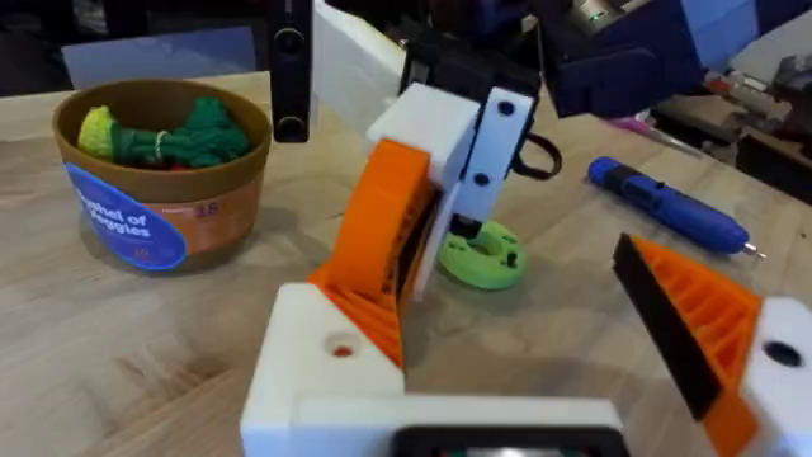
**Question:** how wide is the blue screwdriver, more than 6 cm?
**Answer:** no

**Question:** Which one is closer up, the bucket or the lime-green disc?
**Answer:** the bucket

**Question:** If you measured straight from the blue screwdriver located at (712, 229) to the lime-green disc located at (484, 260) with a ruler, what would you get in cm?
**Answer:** 33.6 cm

